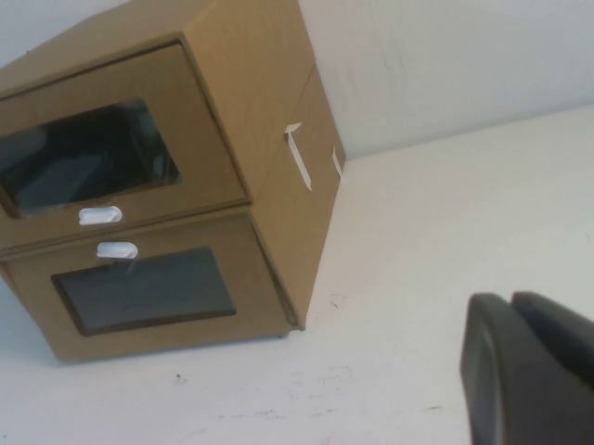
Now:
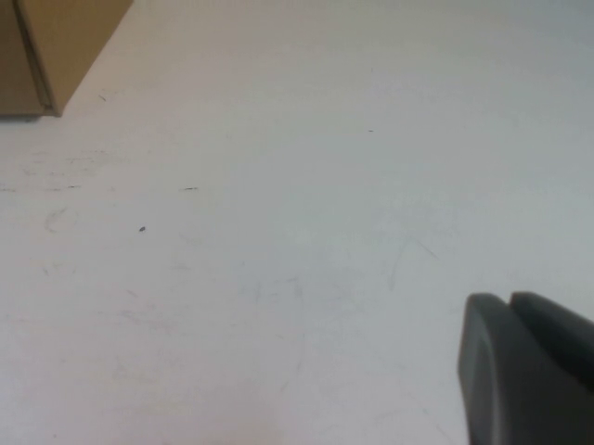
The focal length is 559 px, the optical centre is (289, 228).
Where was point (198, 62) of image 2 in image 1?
[409, 249]
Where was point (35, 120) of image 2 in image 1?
[285, 336]
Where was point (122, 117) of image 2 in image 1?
[355, 324]
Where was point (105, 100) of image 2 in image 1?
[337, 306]
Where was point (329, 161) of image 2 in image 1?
hidden
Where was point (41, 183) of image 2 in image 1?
[304, 407]
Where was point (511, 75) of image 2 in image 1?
out of view
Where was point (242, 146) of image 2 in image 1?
hidden
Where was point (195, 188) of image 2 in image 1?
[439, 406]
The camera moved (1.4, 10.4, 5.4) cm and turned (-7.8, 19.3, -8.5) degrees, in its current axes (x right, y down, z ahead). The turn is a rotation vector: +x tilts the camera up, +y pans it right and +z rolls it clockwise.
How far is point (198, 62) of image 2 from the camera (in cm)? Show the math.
Match in image 1: (409, 249)
Lens distortion: small
With the camera's turn undone = (409, 249) rotated by (7.8, -19.3, 8.5) degrees = (220, 176)
Parallax in y = 176 − 62 = 114 px
Pixels from centre = 176 − 228 = -52 px
Depth = (focal length × move down − pixels from centre × move ahead) ÷ parallax = (559 × 10.4 − (-52) × 5.4) ÷ 114 = (5813.6 − (-280.8)) ÷ 114 = 6094.4 ÷ 114 = 53.5 cm
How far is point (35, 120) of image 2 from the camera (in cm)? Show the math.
Match in image 1: (285, 336)
Lens distortion: small
With the camera's turn undone = (285, 336) rotated by (7.8, -19.3, 8.5) degrees = (79, 246)
Parallax in y = 246 − 120 = 126 px
Pixels from centre = 246 − 228 = 18 px
Depth = (focal length × move down − pixels from centre × move ahead) ÷ parallax = (559 × 10.4 − 18 × 5.4) ÷ 126 = (5813.6 − 97.2) ÷ 126 = 5716.4 ÷ 126 = 45.4 cm
